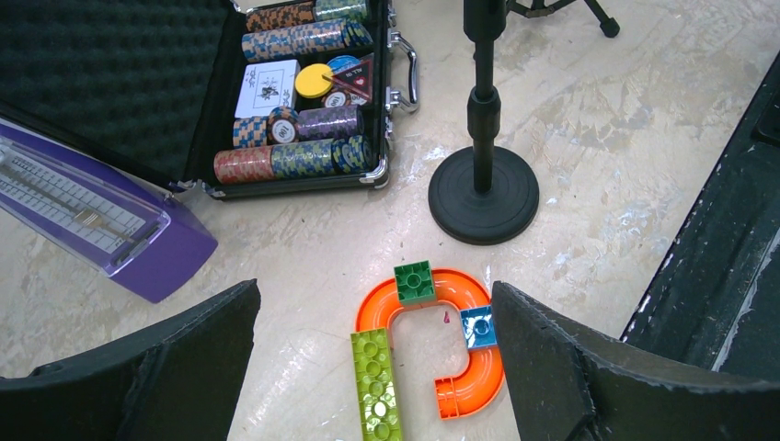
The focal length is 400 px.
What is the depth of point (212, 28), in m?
0.519
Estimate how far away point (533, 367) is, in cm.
10.4
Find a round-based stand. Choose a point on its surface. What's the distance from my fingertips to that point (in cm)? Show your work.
Where the fingertips would meet: at (374, 288), depth ≈ 14.8 cm
Round-based stand: at (483, 220), depth ≈ 38.1 cm
Ahead = object depth − fingertip depth = 38.1 − 14.8 = 23.3 cm
Right of the fingertips ≈ 9.2 cm
Down from the fingertips ≈ -2.8 cm
Total distance = √(ahead² + right² + down²) = √(23.3² + 9.2² + (-2.8)²) = 25.2 cm
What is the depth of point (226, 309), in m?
0.117
